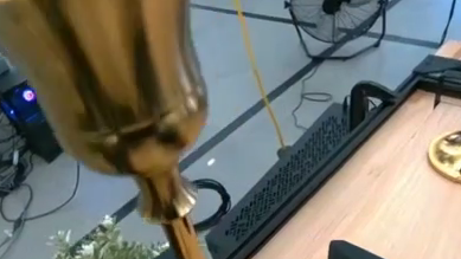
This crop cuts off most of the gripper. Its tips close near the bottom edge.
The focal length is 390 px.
The end effector points straight at the brass candlestick at 123,127 after shifting 0.03 meters to the left and 0.04 meters up.
The z-distance from the camera to the brass candlestick at 123,127 is 0.06 meters.
